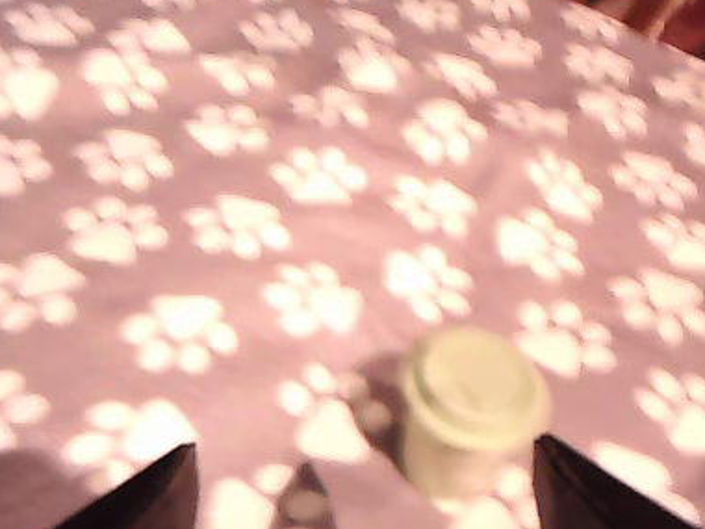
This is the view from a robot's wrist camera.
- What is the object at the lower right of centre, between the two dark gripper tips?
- It is a small, pale cream-yellow, roughly cylindrical object with a wider, rimmed top, resembling a capsule or a small lidded cup.
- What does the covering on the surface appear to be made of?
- The covering appears to be made of fabric.
- Quick one: the cream capsule at <474, 414> or the point at <10, 104>, which is farther out from the camera?
- the point at <10, 104>
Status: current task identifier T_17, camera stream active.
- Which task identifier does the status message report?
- The status message reports the task identifier T_17.
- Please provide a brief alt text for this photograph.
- Small pale object on patterned surface
